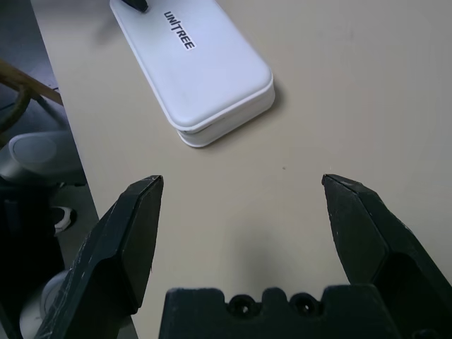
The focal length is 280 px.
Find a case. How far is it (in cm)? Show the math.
Pixel: (209, 79)
Edges: (147, 78), (238, 31)
Apparent size = sqrt((238 - 147)^2 + (78 - 31)^2) = 102 px
Actual size: about 8.6 cm
Distance from the camera = focal length * actual size / apparent size = 280 * 8.6 / 102 = 23.6 cm
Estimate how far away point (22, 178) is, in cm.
40.3
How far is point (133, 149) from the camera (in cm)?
23.8
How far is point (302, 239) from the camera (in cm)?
18.2
